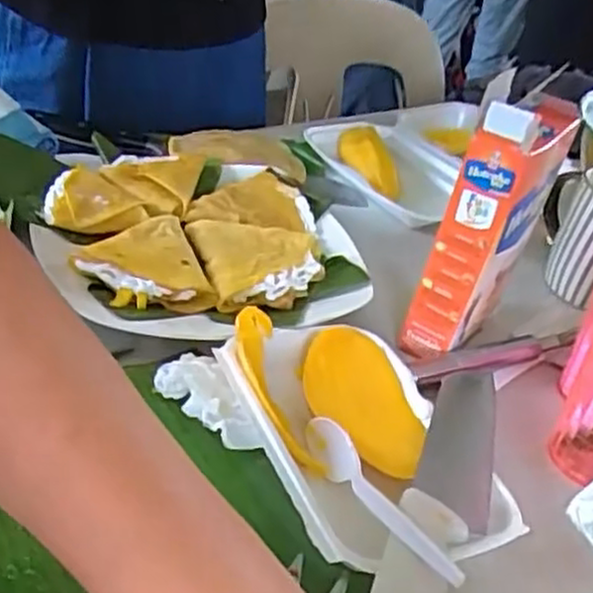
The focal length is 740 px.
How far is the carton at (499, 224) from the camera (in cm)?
47.8
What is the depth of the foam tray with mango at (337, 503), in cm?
41.2
